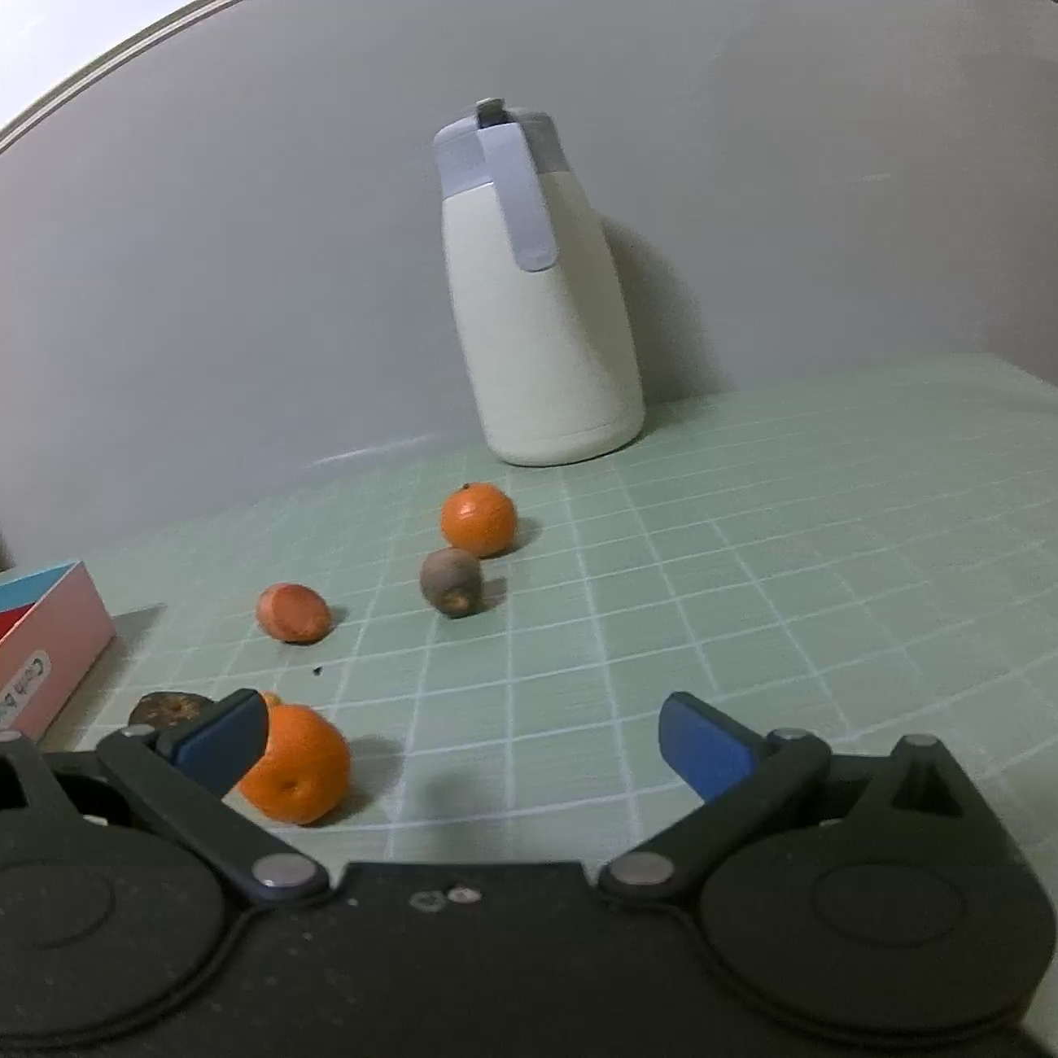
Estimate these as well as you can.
Question: Name the side of the small orange fruit at <478, 519> where the brown fruit at <292, 611> is, right or left.
Answer: Left

Question: If the wrist turned the camera away from the brown fruit at <292, 611>, would it be turning right or left?
Answer: Right

